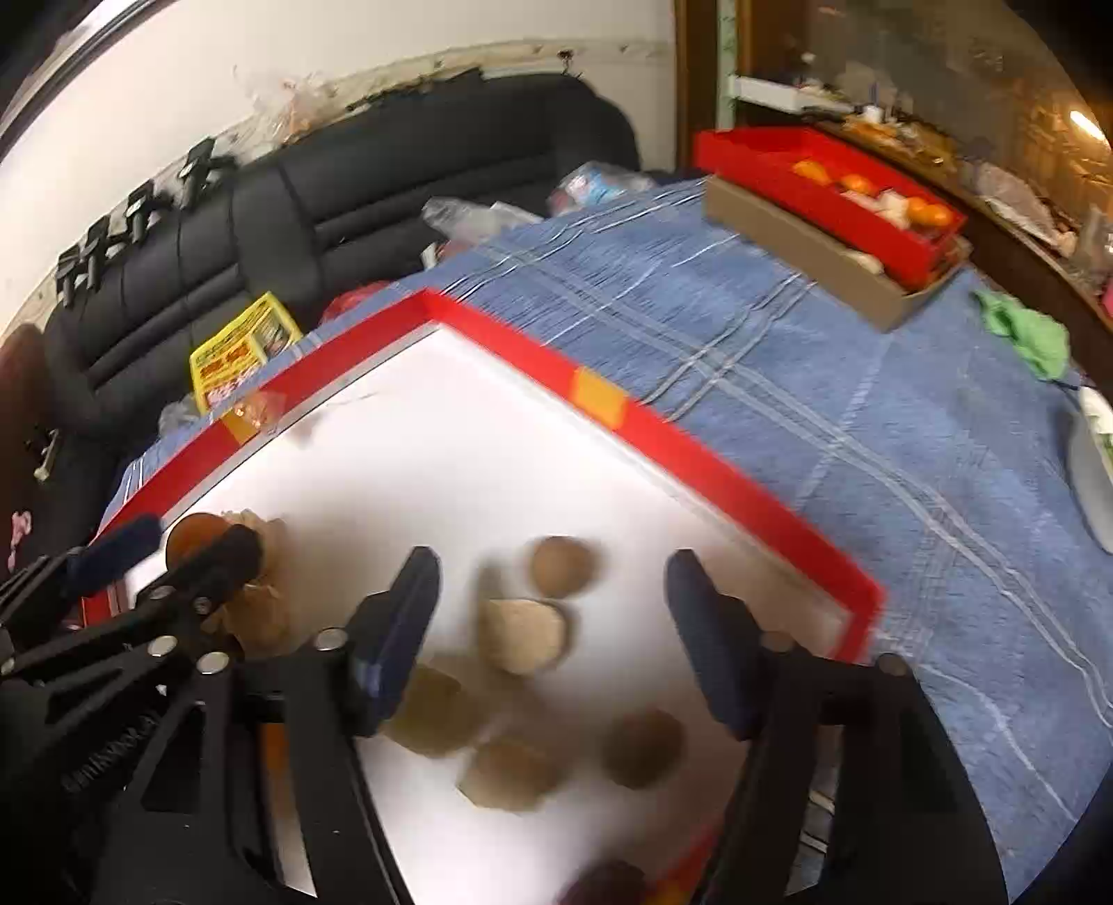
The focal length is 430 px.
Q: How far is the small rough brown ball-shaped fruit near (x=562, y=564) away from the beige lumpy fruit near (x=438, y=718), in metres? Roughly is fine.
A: 0.07 m
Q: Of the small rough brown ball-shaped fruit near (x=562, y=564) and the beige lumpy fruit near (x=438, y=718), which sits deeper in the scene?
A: the small rough brown ball-shaped fruit
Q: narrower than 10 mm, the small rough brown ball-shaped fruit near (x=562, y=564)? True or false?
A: false
